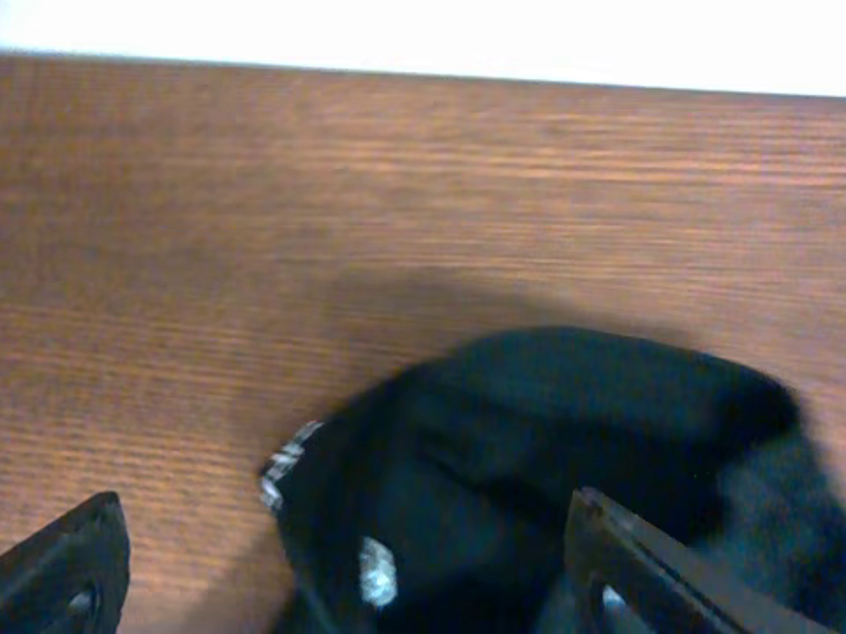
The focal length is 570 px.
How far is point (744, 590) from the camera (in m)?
0.06
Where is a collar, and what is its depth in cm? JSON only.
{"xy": [526, 460], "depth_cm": 14.5}
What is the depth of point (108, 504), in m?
0.09
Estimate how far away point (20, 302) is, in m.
0.16
